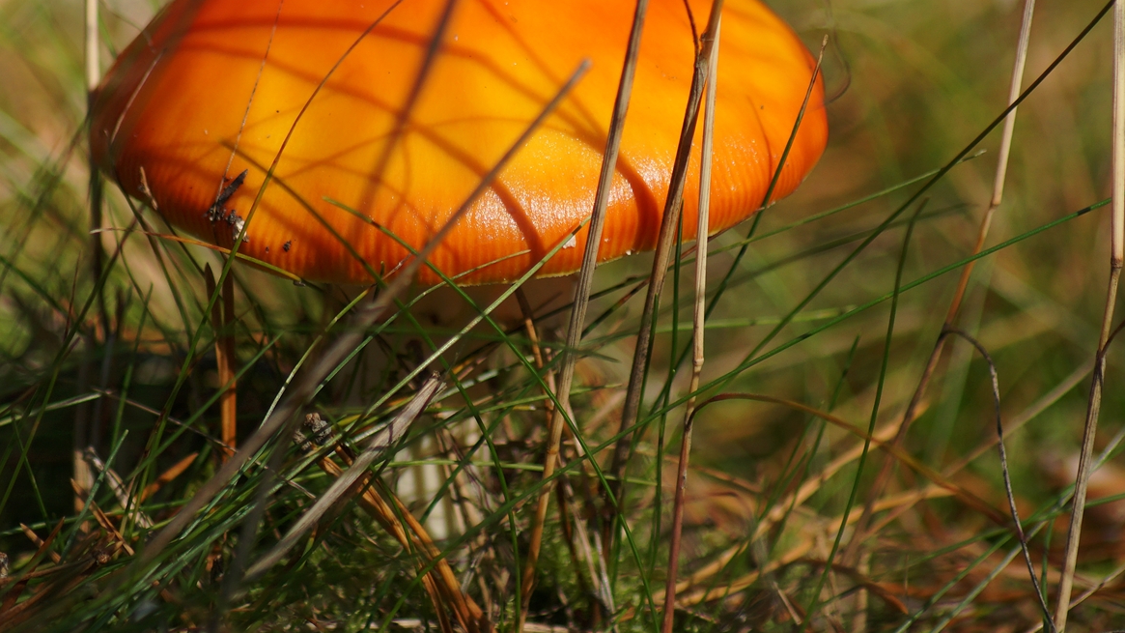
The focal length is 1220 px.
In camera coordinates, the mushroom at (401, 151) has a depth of 18.3 centimeters.
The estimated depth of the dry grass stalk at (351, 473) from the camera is 18.9 centimeters.
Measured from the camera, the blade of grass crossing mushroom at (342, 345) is 15.9 centimeters away.
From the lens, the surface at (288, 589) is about 19.7 centimeters away.
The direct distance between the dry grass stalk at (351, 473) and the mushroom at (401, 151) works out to 5.0 centimeters.
